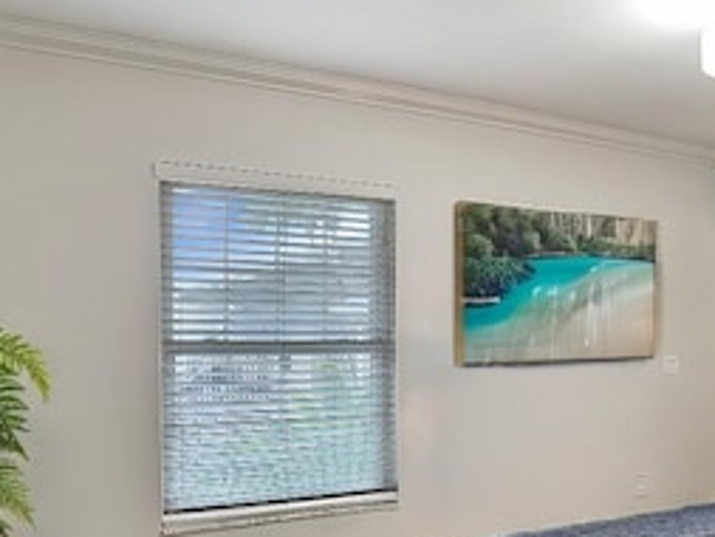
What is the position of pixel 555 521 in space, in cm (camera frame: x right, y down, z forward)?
(113, 145, 472)

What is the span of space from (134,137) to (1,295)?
2.75 ft

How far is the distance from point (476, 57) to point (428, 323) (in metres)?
1.35

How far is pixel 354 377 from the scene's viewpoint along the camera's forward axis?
4.26 metres

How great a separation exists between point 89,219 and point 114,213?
0.33 ft

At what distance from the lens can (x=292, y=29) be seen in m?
3.65

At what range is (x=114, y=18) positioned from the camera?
365 cm

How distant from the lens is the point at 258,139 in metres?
4.15

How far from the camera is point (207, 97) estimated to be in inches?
160

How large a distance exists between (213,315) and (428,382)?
1.13 meters

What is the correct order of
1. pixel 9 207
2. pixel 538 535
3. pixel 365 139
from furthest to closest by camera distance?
pixel 365 139 > pixel 9 207 > pixel 538 535

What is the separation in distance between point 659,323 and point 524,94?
1.76 meters

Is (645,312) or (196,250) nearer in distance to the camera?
(196,250)

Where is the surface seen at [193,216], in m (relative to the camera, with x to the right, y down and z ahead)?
(-0.68, -0.21, 4.01)

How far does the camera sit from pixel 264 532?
401 centimetres

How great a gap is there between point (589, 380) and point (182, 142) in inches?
101

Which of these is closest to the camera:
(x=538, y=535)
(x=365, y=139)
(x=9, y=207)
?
(x=538, y=535)

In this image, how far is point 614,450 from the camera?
4.95 metres

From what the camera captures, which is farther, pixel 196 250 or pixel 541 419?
pixel 541 419

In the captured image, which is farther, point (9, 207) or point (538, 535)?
point (9, 207)

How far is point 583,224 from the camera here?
16.1 ft

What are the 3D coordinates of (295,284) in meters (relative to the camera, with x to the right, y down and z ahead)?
(-0.26, 0.08, 4.17)

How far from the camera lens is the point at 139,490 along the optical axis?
3.81 meters
